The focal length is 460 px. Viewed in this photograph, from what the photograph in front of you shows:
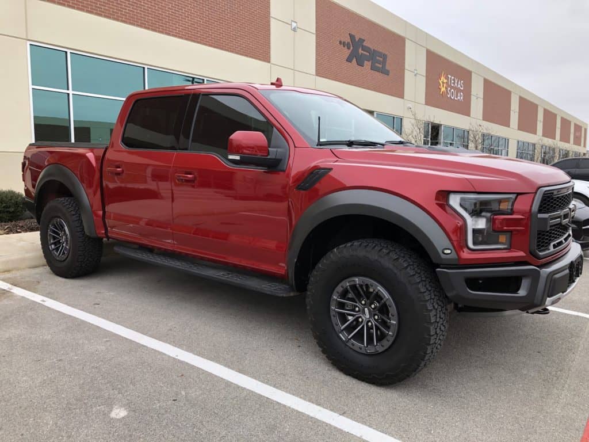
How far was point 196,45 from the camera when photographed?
12.5m

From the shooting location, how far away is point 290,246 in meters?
3.26

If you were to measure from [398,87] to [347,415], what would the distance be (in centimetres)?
2203

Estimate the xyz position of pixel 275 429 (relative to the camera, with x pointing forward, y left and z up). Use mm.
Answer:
(2459, 104, -1117)

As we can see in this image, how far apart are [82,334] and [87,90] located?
26.9 feet

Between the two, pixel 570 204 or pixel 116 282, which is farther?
pixel 116 282

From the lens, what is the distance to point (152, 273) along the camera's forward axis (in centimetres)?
562

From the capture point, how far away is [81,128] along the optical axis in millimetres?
10281

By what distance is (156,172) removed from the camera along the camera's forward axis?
4145 mm

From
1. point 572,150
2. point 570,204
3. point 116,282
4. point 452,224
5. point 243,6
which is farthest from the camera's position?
point 572,150

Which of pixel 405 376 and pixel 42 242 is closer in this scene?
pixel 405 376

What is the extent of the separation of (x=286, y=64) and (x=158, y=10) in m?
5.19

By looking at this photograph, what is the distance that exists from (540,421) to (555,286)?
76cm

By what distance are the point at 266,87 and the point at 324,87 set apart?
1429cm

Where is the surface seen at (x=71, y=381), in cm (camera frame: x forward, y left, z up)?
(292, 142, -102)

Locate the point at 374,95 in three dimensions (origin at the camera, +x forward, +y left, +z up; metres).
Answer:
(20.67, -3.60, 5.65)

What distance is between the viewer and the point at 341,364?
3.04 meters

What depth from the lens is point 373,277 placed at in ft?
9.30

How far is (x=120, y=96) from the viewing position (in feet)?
36.1

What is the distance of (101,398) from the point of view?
2721 millimetres

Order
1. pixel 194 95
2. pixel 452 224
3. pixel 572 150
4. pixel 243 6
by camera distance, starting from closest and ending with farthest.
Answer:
pixel 452 224, pixel 194 95, pixel 243 6, pixel 572 150

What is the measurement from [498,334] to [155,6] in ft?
36.5
